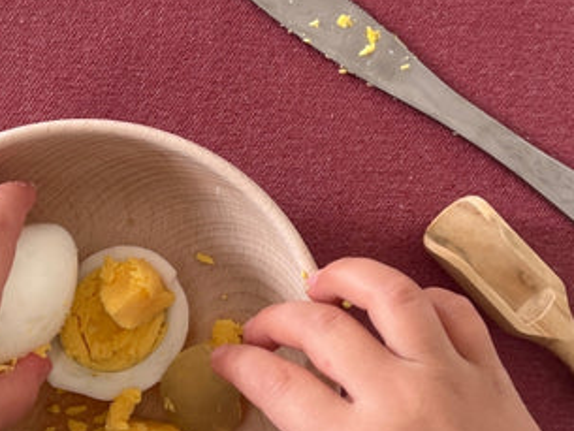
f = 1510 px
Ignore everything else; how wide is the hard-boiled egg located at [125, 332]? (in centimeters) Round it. roughly 5 centimetres
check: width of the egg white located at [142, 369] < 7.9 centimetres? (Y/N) Y
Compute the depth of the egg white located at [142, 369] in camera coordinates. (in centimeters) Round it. roughly 46 centimetres
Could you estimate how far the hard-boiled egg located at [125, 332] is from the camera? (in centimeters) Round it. roughly 45 centimetres
